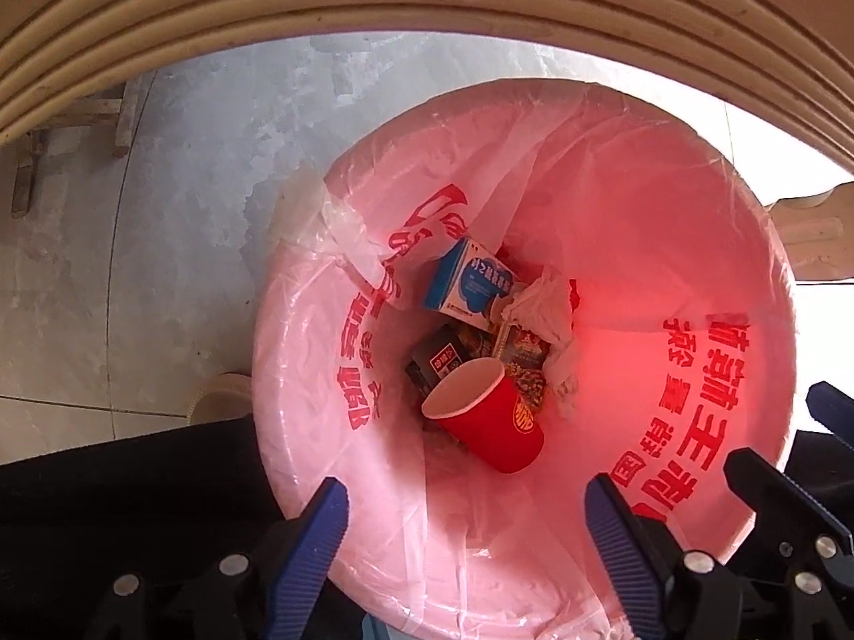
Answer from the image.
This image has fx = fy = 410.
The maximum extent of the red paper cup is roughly 10.1 centimetres.
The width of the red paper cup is 6.1 centimetres.
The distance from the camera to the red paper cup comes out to 30.3 centimetres.
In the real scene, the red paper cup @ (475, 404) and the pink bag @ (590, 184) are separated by 17.5 centimetres, point to point.
